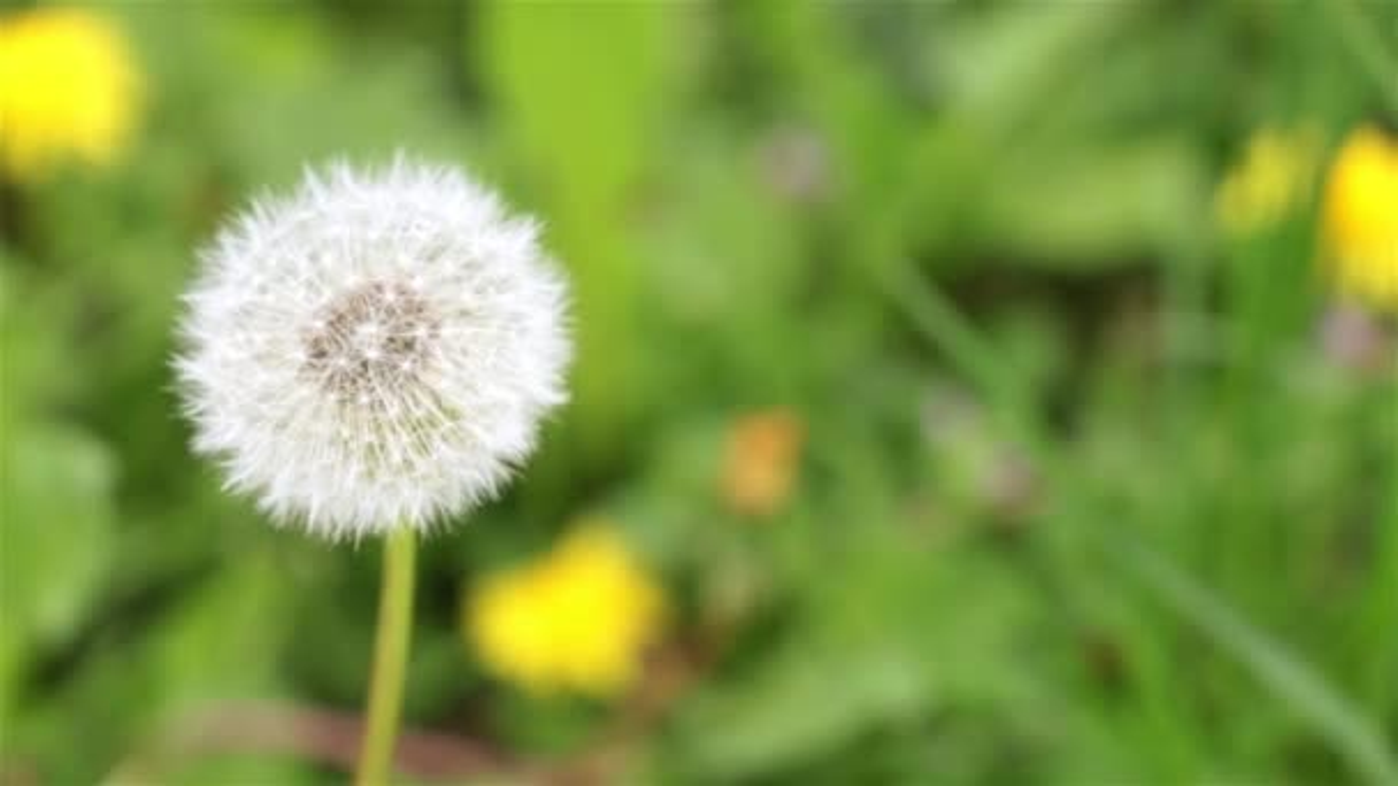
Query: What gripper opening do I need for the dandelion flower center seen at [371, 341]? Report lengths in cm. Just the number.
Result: 1.5
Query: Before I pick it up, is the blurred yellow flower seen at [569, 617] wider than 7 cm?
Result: nope
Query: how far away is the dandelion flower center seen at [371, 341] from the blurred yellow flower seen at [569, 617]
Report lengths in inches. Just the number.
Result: 7.6
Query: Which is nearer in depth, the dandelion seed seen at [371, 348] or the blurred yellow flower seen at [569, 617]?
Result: dandelion seed
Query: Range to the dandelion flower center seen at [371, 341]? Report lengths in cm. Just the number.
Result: 31.8
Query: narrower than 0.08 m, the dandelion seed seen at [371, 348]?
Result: yep
